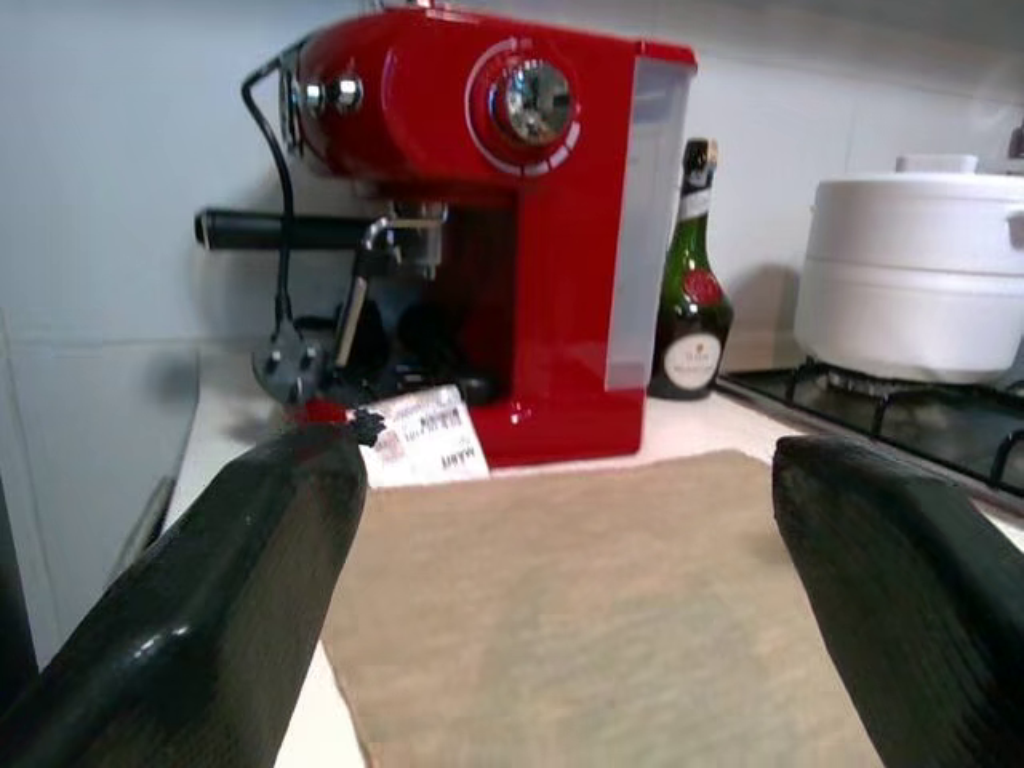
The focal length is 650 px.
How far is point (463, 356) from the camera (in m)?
0.477
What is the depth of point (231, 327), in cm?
55.2
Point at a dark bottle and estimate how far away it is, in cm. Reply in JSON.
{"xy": [695, 311], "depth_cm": 58.7}
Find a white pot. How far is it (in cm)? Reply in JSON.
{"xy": [912, 280], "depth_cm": 52.9}
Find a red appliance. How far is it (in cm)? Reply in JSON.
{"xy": [535, 132], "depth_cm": 36.0}
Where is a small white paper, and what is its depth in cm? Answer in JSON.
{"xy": [428, 444], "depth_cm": 39.3}
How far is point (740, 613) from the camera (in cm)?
28.3
